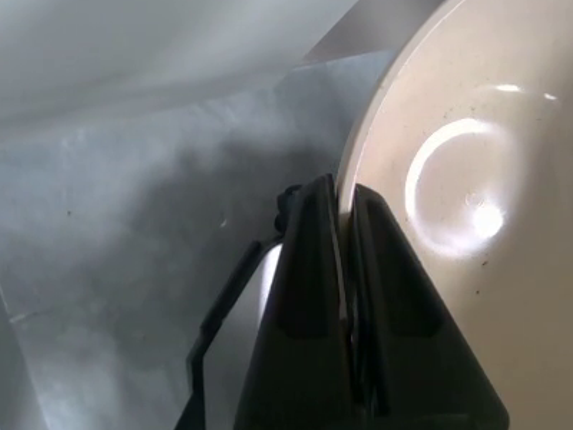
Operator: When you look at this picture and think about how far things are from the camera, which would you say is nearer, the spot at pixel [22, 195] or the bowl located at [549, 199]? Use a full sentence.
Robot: From the camera's viewpoint, the closer of the spot at pixel [22, 195] and the bowl located at [549, 199] is the bowl located at [549, 199].
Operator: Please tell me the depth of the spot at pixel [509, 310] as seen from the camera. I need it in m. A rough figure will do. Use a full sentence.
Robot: The distance between the lens and the spot at pixel [509, 310] is 0.17 m.
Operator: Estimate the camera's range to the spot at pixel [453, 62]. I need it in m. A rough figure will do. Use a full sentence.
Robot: The z-distance from the camera to the spot at pixel [453, 62] is 0.14 m.
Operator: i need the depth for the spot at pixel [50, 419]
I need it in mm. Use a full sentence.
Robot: Seen from the camera, the spot at pixel [50, 419] lies at a depth of 696 mm.
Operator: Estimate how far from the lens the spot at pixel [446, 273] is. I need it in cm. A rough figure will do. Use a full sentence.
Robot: The estimated depth of the spot at pixel [446, 273] from the camera is 17 cm.
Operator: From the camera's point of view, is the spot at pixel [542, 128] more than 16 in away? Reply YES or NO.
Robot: NO
